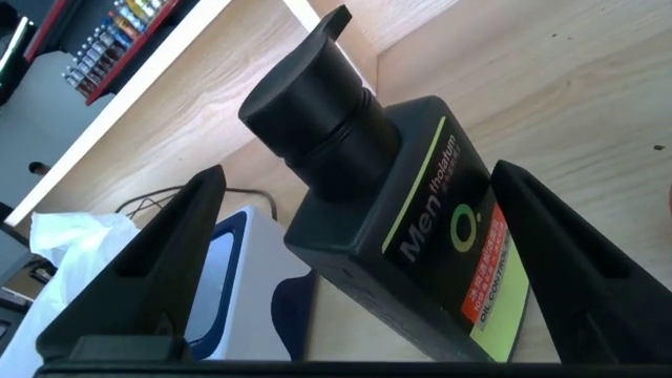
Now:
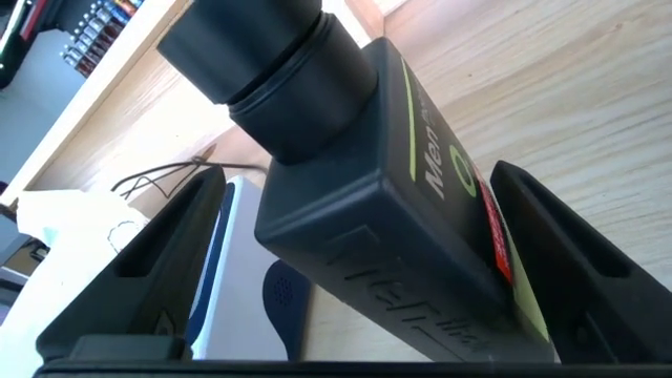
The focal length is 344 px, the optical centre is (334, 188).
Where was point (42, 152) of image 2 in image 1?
[53, 175]
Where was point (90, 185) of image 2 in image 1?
[94, 206]
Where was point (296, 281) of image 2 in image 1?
[300, 298]
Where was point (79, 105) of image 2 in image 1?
[93, 133]
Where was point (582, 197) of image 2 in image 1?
hidden
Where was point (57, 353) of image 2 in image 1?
on the gripper
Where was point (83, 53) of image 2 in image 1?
[85, 74]
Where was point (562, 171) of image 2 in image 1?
hidden
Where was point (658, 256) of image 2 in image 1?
hidden
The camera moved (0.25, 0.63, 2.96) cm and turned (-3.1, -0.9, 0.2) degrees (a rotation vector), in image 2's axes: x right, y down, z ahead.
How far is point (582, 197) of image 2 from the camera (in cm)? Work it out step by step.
Same point in image 1: hidden, so can't triangulate
Depth by eye ≈ 13.5 cm
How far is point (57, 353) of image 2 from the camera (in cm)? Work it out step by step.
Same point in image 1: it moves with the camera, so can't triangulate
Depth by eye ≈ 6.0 cm
